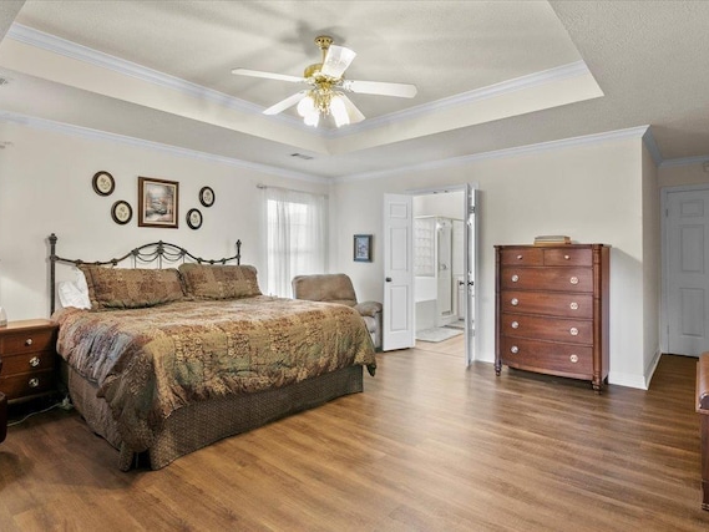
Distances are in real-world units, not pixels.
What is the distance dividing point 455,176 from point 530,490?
155 inches

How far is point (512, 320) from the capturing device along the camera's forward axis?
4.36 metres

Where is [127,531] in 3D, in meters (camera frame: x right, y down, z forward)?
(-1.04, 1.22, 1.97)

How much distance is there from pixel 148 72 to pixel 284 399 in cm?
284

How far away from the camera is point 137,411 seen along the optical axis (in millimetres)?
2462

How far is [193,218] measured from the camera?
16.7 ft

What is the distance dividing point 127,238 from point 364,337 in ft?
9.00

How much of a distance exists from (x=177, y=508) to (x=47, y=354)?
7.03 ft

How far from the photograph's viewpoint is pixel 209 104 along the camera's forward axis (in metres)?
3.99

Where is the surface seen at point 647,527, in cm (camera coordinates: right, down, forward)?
(136, 121, 194)

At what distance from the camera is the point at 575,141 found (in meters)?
4.38

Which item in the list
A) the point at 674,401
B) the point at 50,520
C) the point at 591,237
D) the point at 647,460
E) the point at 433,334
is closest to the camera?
the point at 50,520

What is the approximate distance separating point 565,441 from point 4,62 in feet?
14.9

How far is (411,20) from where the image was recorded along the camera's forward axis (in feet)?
8.98

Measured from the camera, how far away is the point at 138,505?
2.17 metres

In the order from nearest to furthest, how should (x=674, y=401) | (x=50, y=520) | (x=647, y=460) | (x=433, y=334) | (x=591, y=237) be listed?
(x=50, y=520) → (x=647, y=460) → (x=674, y=401) → (x=591, y=237) → (x=433, y=334)

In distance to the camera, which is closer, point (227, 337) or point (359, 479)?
point (359, 479)

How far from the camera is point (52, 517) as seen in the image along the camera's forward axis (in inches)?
81.7

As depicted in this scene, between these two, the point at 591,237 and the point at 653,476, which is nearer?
the point at 653,476

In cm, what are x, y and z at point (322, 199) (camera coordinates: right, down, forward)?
(-50, -102, 660)

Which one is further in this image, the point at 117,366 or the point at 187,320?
the point at 187,320

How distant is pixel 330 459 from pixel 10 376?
8.44 feet

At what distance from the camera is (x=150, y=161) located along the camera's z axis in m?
4.70
